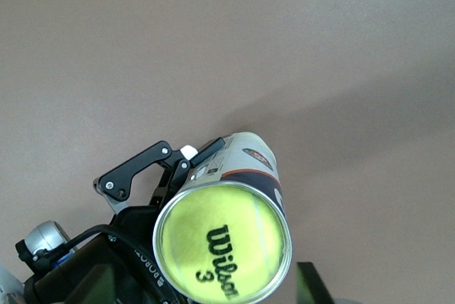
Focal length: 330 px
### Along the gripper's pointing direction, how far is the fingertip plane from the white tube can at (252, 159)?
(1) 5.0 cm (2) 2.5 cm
1

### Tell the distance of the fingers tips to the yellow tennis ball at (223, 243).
1.6 cm.

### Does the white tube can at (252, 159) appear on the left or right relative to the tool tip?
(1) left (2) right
2

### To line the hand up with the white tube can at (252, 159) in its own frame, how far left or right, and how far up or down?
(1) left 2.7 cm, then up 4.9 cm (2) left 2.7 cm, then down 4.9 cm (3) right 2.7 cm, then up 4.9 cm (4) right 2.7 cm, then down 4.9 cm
3

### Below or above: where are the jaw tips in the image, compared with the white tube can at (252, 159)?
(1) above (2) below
2

